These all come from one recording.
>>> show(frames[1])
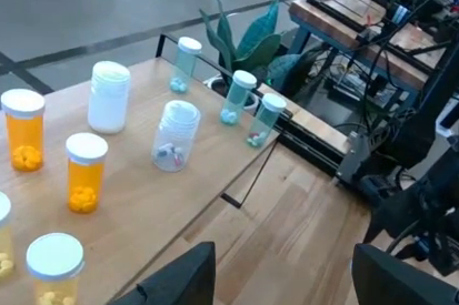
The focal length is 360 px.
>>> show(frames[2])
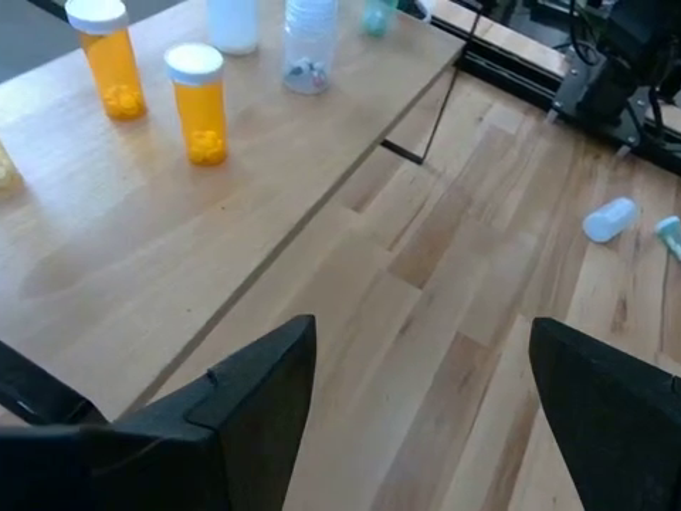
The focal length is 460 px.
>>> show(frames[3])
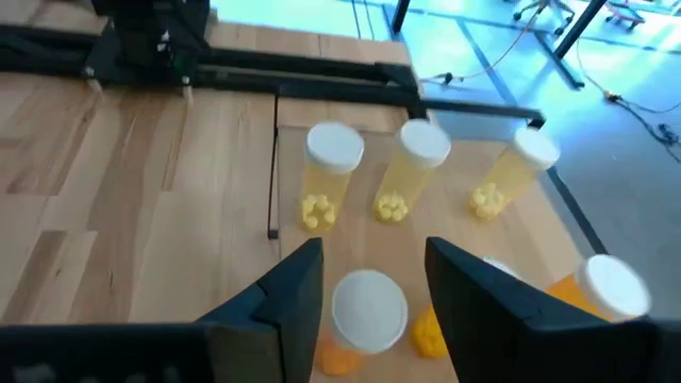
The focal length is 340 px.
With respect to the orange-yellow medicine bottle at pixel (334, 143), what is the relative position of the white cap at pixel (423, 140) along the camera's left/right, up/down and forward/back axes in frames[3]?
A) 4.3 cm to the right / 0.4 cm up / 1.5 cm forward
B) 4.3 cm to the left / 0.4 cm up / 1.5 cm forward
A
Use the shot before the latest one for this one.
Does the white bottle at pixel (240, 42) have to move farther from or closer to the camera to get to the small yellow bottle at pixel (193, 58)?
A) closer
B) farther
A
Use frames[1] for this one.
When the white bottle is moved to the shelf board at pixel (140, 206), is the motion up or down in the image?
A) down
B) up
A
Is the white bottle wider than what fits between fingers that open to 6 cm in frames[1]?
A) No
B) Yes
A
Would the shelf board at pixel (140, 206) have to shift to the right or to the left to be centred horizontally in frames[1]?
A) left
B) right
B
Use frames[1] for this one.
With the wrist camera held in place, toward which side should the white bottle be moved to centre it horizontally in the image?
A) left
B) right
B
